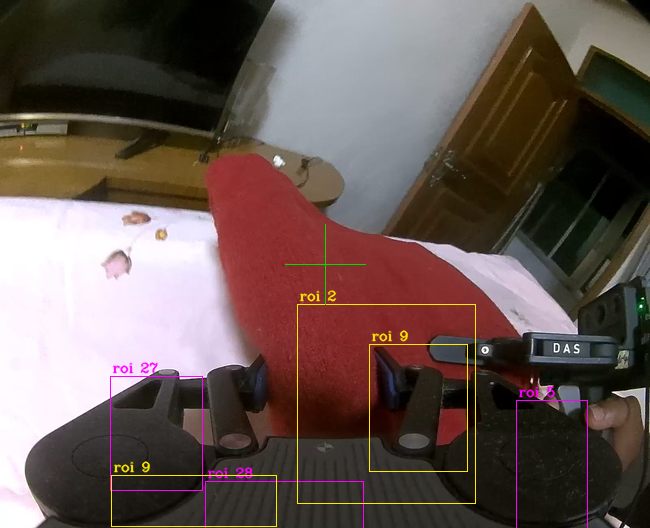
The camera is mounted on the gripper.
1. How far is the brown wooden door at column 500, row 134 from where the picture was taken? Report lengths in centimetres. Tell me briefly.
I'd say 122.6 cm.
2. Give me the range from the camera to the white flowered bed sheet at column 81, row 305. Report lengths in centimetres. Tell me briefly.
Close to 20.1 cm.
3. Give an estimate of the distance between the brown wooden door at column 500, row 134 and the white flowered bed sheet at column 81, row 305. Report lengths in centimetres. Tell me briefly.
Around 166.6 cm.
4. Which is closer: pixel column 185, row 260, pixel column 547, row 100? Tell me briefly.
Pixel column 185, row 260 is nearer.
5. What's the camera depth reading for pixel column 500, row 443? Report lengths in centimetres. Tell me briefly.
Looks like 5.3 cm.
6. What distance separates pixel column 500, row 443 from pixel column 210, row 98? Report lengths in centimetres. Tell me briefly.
Around 80.4 cm.
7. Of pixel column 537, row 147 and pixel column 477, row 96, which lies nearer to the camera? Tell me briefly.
pixel column 477, row 96
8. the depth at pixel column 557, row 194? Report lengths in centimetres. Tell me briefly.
Somewhere near 229.3 cm.
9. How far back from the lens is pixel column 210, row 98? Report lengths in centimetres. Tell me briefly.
It's 62.3 cm away.
